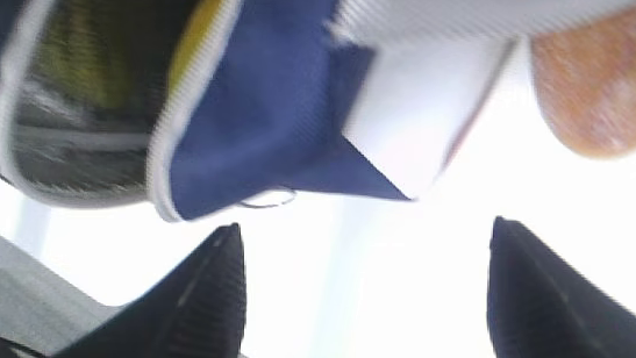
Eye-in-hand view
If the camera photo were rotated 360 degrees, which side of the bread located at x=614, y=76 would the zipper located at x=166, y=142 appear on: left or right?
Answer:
Left
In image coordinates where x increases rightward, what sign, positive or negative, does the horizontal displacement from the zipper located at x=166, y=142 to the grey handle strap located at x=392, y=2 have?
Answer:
Positive
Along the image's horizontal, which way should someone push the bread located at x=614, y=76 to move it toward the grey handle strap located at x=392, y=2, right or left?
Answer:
Left
